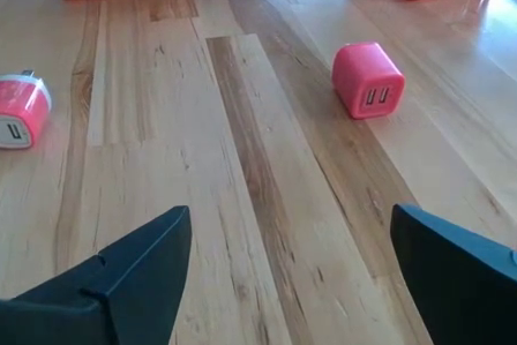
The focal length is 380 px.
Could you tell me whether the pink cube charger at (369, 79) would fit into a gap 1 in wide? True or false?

False

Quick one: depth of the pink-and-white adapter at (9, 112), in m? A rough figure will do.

Approx. 0.20 m

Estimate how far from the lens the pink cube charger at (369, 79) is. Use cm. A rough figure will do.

Approx. 23 cm

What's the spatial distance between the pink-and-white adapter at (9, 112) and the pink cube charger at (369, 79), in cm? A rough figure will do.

Approx. 21 cm

